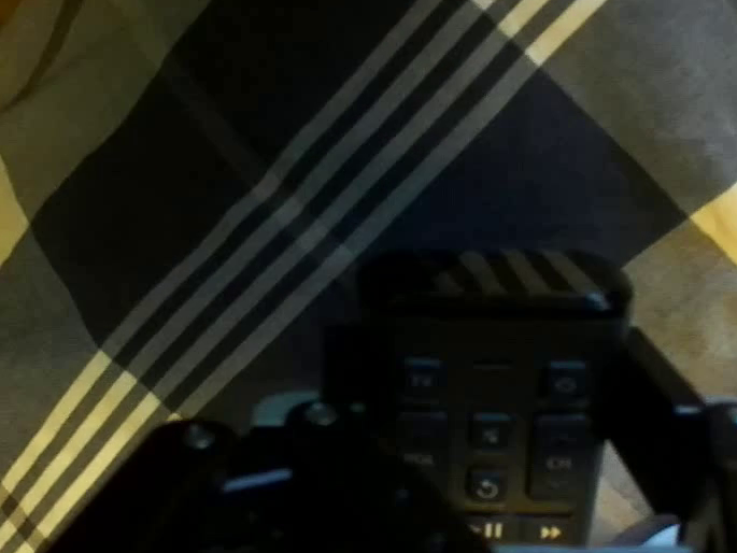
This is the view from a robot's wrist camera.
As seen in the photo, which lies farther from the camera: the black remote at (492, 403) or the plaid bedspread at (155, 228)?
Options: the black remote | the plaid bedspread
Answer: the plaid bedspread
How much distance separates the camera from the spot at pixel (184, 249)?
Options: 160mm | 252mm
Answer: 252mm
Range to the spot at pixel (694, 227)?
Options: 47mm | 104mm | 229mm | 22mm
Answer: 229mm
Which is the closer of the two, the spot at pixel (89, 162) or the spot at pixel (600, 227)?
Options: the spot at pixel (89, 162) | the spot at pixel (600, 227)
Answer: the spot at pixel (600, 227)
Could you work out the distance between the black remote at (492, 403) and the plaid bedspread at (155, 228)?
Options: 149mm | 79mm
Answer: 149mm
